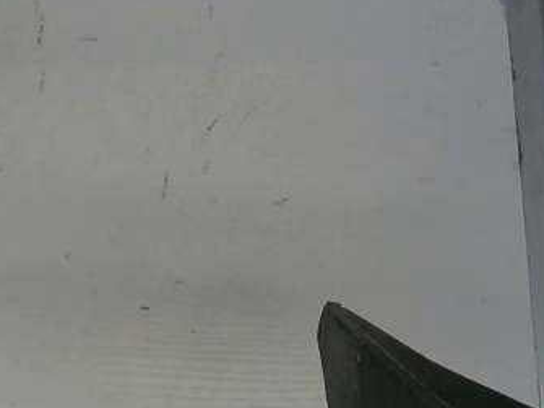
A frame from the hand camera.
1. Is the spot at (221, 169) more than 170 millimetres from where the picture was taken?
Yes.
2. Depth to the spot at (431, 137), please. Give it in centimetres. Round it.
About 36 centimetres.
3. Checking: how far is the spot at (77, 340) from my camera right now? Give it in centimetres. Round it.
About 31 centimetres.
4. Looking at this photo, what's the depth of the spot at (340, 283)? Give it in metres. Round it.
About 0.33 metres.
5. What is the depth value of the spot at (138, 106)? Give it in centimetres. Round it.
About 36 centimetres.
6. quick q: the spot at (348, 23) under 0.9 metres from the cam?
Yes.
